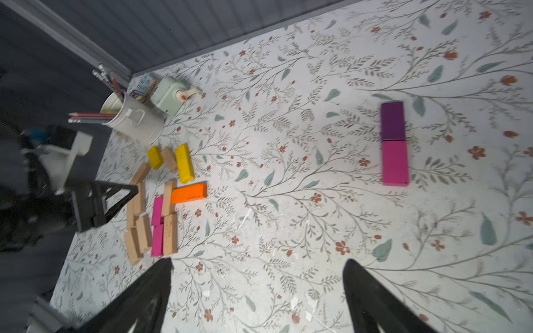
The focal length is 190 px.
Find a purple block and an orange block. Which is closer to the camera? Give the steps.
Purple block: pixel (393, 127), depth ≈ 28.0 cm
Orange block: pixel (195, 192), depth ≈ 40.0 cm
Comparison: 28.0 < 40.0
Closer to the camera: purple block
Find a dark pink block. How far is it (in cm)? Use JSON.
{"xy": [158, 201], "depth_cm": 44.0}
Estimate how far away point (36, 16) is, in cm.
53.7
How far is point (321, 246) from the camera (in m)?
0.285
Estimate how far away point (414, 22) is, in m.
0.328
